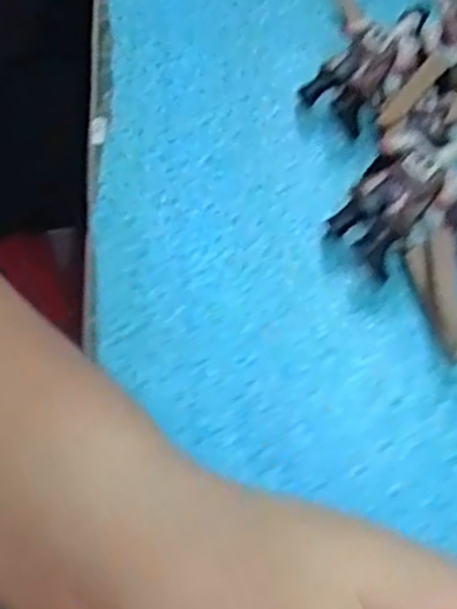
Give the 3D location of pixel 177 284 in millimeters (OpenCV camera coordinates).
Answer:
(-20, -8, 323)

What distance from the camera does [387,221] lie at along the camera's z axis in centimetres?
29.9

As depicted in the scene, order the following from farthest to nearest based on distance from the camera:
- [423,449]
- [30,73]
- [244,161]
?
[30,73]
[244,161]
[423,449]

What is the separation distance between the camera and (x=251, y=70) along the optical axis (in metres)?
0.381

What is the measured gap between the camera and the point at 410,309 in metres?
0.309

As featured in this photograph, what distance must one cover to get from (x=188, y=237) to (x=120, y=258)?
29mm

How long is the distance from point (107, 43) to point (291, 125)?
0.358 ft

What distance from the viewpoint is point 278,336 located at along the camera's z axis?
309mm

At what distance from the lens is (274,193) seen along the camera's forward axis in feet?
1.125

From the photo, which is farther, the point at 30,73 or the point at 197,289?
the point at 30,73

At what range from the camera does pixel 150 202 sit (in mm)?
344

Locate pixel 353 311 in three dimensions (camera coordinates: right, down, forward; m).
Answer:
(0.048, 0.003, 0.313)

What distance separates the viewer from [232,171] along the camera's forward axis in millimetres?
350

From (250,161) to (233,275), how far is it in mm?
59

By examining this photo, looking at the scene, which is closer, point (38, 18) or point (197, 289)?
point (197, 289)

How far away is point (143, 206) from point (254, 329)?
76mm

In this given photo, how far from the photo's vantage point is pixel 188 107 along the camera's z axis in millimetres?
372

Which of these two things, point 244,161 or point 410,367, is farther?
point 244,161

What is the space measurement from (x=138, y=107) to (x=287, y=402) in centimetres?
16.1

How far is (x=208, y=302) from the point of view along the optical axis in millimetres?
319

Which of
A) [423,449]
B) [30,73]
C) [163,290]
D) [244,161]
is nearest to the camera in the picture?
[423,449]

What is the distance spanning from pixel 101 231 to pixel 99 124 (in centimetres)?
6.3

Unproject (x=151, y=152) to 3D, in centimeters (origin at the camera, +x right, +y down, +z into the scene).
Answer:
(-3.4, -6.8, 35.8)
